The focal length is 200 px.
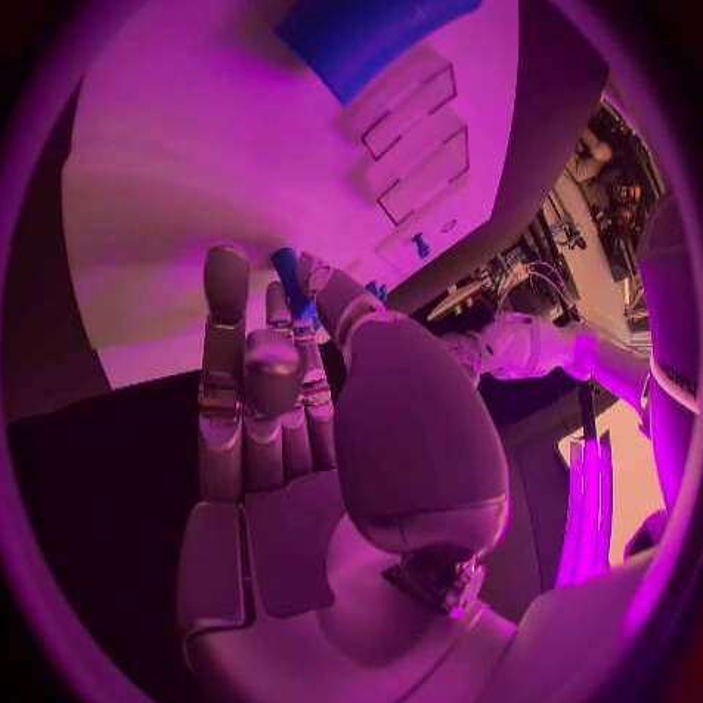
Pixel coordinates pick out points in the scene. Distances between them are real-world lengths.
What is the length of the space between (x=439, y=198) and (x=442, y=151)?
71mm

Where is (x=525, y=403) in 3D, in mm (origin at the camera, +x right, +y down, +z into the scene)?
(3067, 738, 2696)

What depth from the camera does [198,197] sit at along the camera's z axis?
6.7 cm

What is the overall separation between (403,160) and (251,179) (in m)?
0.085

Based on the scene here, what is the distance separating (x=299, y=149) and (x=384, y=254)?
148 mm

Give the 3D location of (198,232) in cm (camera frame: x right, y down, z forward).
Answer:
(-8.3, -5.2, 8.2)

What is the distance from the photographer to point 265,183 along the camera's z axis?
0.084 metres

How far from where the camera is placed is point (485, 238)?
1.116 feet

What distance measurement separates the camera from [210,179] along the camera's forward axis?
64 mm

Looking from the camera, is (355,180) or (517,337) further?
(517,337)

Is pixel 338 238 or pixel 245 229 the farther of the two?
pixel 338 238

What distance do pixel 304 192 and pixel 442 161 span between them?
90 mm

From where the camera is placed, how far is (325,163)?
91 millimetres

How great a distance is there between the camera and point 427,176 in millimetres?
111

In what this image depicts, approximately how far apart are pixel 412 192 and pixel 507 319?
0.327m

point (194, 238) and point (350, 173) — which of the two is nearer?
point (194, 238)

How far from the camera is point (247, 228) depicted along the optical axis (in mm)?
101

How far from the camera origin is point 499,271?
117.3 cm

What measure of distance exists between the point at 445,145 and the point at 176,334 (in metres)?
0.232

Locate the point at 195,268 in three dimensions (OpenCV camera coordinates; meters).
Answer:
(-0.098, -0.043, 0.099)

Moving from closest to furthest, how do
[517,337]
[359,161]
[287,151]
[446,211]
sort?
[287,151], [359,161], [446,211], [517,337]

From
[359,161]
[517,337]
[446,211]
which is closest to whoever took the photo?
[359,161]

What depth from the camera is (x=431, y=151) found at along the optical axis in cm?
9.2
